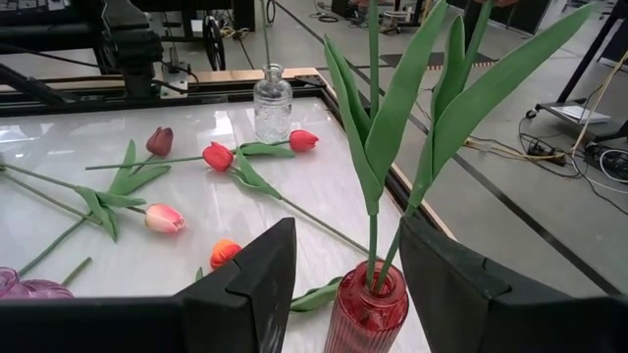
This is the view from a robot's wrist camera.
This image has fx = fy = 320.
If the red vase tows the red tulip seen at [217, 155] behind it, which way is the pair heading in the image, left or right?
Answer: right
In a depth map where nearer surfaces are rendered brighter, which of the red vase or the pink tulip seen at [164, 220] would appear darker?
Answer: the pink tulip
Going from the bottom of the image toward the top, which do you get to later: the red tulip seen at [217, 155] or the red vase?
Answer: the red tulip
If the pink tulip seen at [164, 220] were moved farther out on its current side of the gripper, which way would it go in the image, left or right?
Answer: left
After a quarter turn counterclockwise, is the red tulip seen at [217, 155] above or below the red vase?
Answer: below
